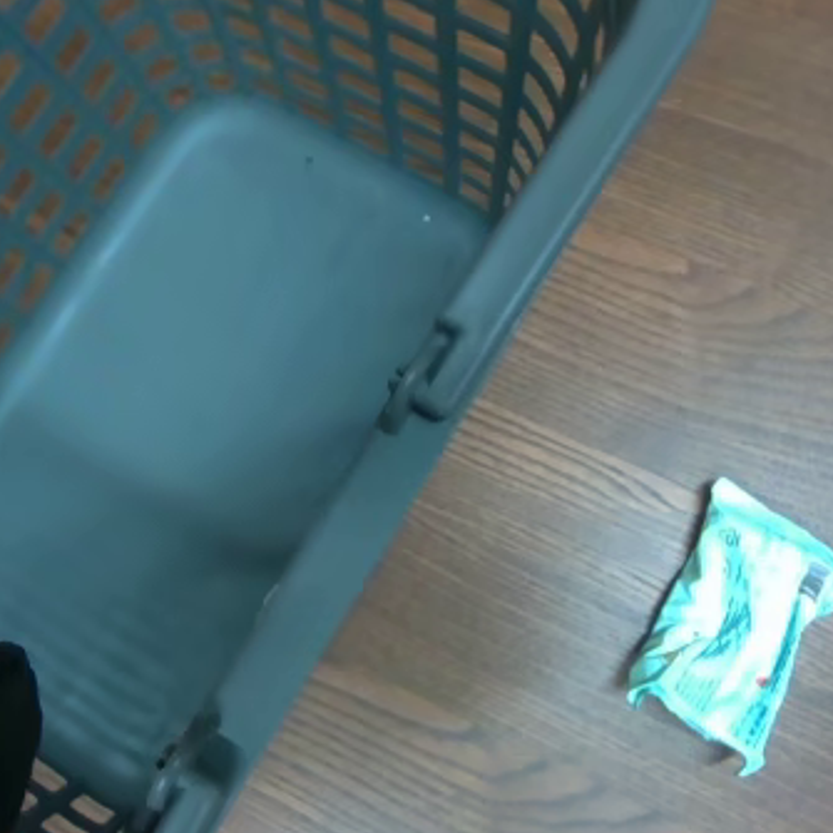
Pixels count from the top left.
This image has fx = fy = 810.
The Euclidean distance from the gripper fingertips to the basket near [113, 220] is 17.4 inches.
